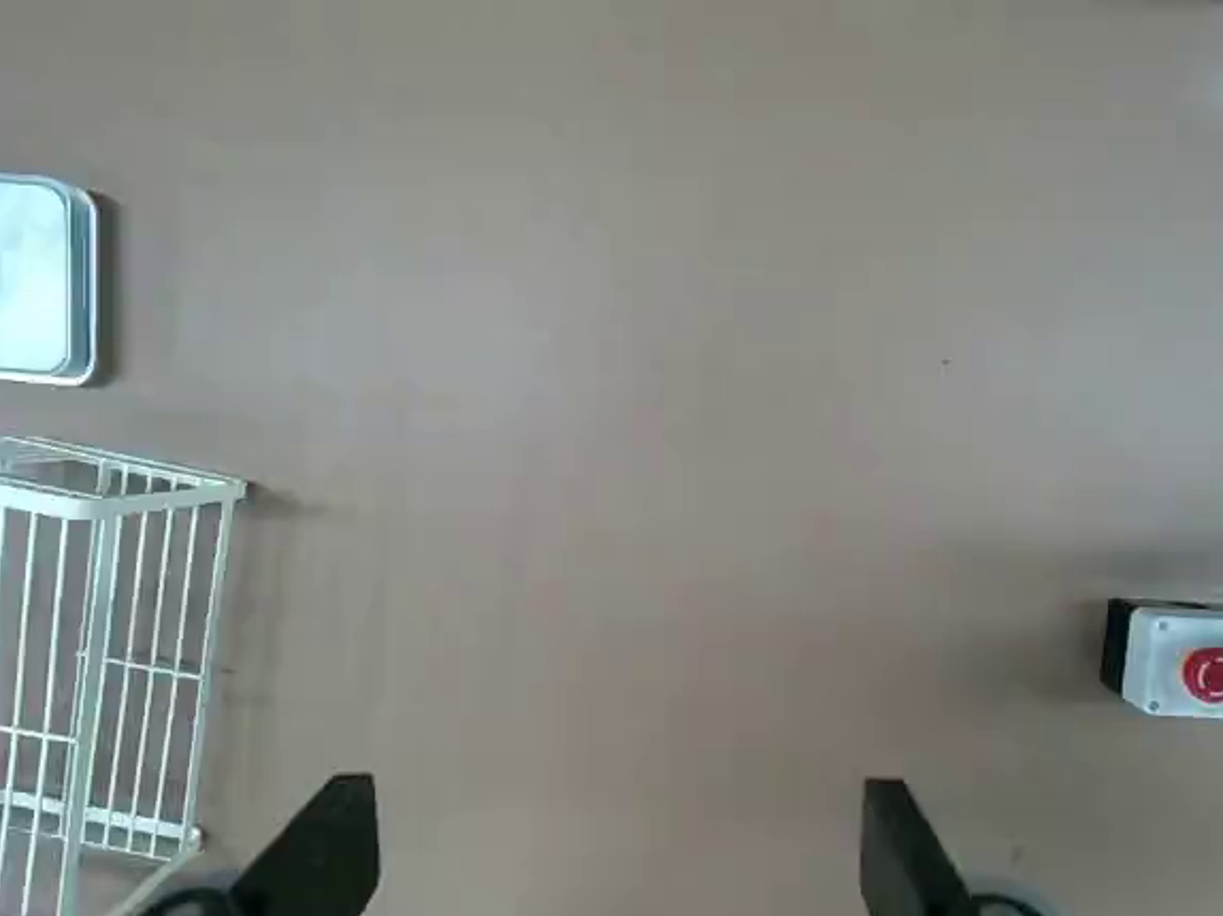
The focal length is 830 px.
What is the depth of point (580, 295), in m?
0.623
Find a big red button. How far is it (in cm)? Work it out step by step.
Location: (1211, 672)
Edges: (1212, 648), (1212, 701)
Size in the image = 701 - 648 = 53 px
Real size ≈ 3.6 cm
Depth = focal length × real size / size in the image = 830 × 3.6 / 53 = 56.4 cm
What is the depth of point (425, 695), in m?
0.663
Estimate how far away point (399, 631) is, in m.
0.658
